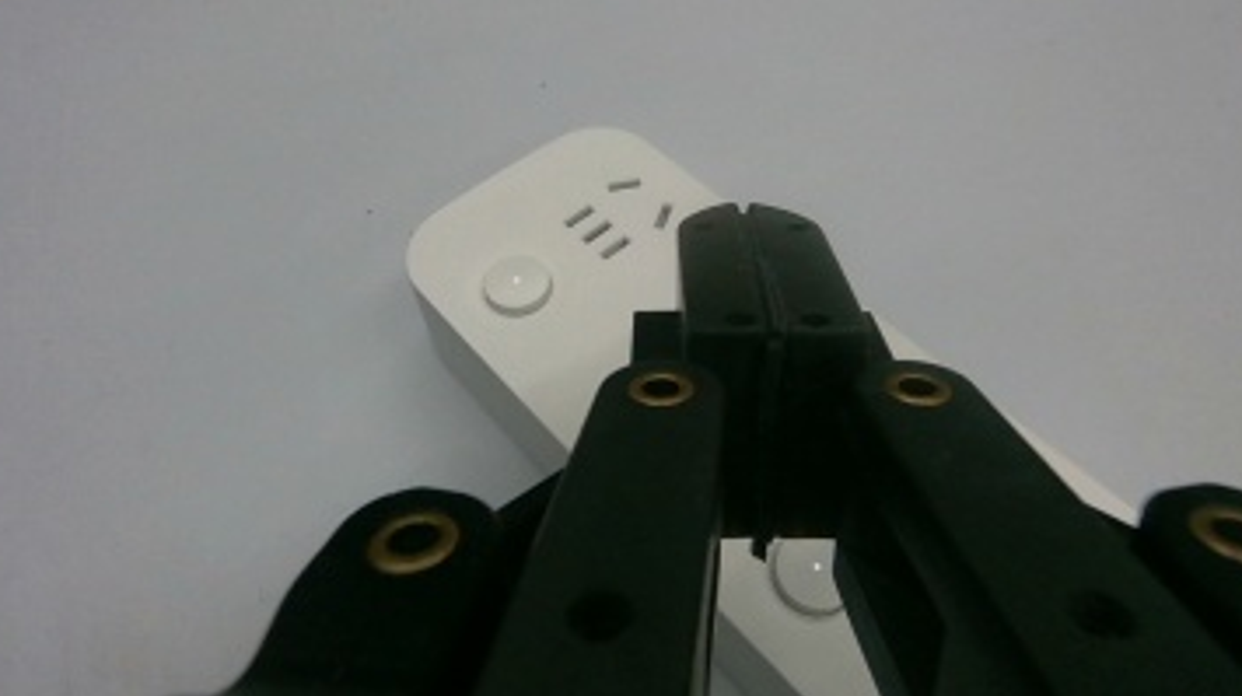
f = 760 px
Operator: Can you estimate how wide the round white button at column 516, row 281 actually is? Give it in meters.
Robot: 0.014 meters
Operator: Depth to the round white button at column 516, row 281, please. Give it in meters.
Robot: 0.161 meters
